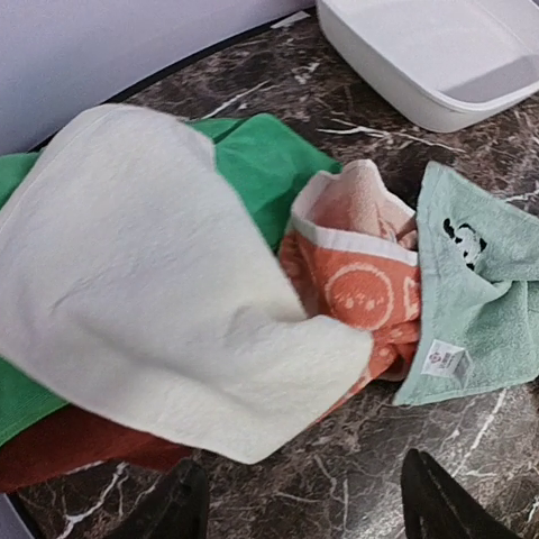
**Question:** Is the white tag down or up from the orange towel at 347,253, going by the image?
**Answer:** Down.

**Question:** Suppose the white tag doesn't move. Would the cloth at 151,305 have to travel farther from the camera or closer to the camera to reach it?
**Answer:** Farther.

**Question:** Which way across the photo must the orange towel at 347,253 be dragged so that it reaches the white tag? Answer right or left.
**Answer:** Right.

**Question:** To get to the cloth at 151,305, must the white tag move right or left in the picture?
**Answer:** Left.

